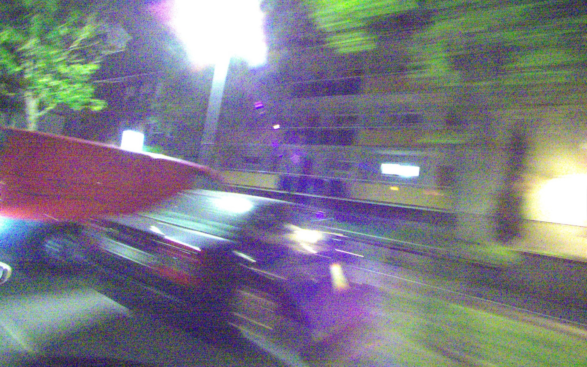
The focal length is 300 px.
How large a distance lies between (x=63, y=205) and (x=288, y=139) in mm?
15017

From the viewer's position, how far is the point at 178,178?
540cm

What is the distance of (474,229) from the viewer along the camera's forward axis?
39.8 ft

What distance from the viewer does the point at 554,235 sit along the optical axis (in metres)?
10.9

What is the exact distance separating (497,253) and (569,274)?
5.74 feet

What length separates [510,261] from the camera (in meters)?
7.90

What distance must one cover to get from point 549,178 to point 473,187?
438 inches

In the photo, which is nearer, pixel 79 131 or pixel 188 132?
pixel 188 132

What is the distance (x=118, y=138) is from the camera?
26329mm

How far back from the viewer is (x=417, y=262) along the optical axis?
8816 mm

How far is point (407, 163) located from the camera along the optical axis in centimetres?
1614

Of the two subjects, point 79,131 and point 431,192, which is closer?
point 431,192

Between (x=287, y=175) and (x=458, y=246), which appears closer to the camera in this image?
(x=458, y=246)

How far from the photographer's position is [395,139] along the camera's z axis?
15258mm

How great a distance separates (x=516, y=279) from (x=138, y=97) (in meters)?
27.7

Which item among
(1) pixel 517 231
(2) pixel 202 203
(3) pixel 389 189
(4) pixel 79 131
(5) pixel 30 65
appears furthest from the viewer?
(4) pixel 79 131

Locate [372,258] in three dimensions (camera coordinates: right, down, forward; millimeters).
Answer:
(2413, 2002, 9415)

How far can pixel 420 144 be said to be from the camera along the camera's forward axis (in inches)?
576

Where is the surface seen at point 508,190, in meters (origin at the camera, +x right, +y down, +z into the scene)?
(7.44, -0.05, 10.50)

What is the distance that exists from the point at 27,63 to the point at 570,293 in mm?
14826

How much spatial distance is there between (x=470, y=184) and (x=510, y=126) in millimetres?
750

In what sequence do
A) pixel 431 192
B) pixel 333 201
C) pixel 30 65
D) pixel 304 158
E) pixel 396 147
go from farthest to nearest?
pixel 304 158 → pixel 333 201 → pixel 396 147 → pixel 431 192 → pixel 30 65

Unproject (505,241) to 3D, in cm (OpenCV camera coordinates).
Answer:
(730, 166, 1046)
